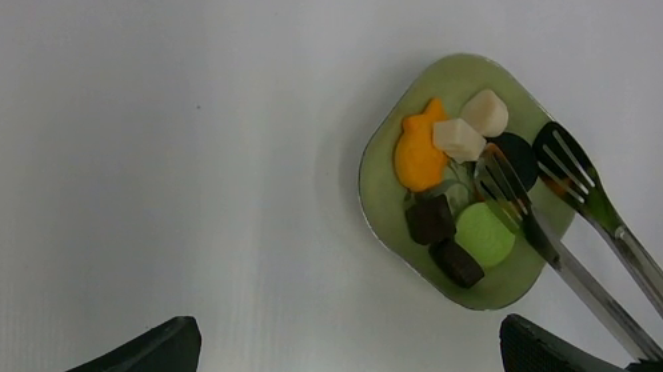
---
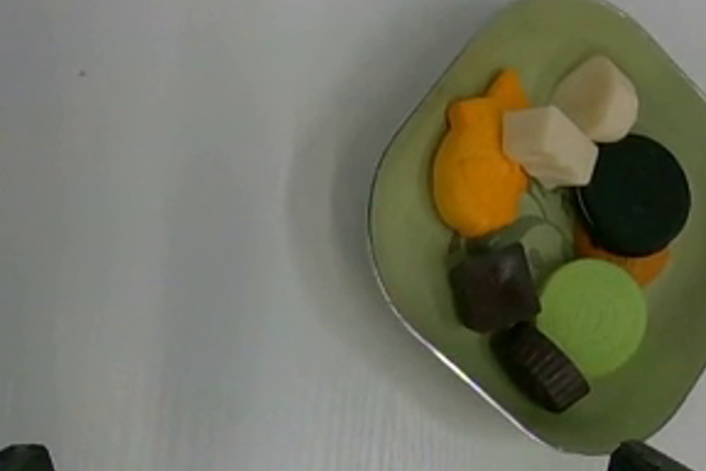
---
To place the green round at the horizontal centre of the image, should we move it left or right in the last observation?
Left.
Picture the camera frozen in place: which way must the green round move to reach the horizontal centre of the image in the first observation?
Left.
